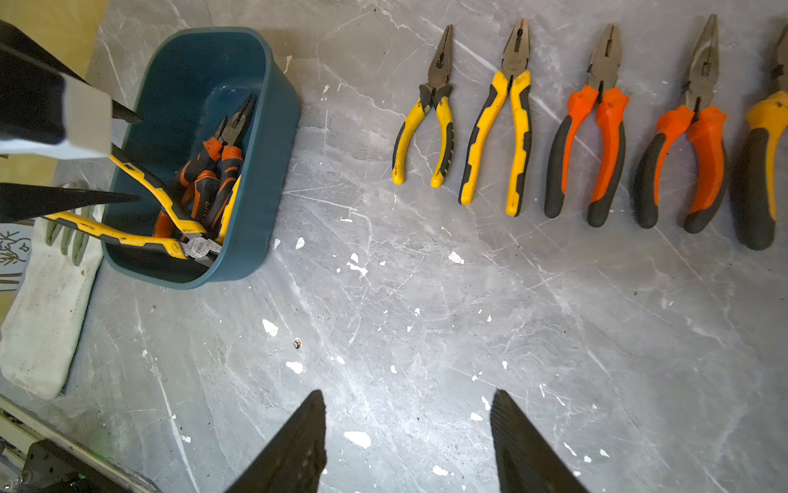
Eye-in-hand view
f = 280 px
The arm brings its fingertips to the blue box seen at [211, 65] by translating the gripper 226 millimeters to the left, 121 millimeters up and 314 millimeters forward.
Straight-line range from the fingertips to the yellow-handled pliers seen at [433, 91]: 270 millimeters.
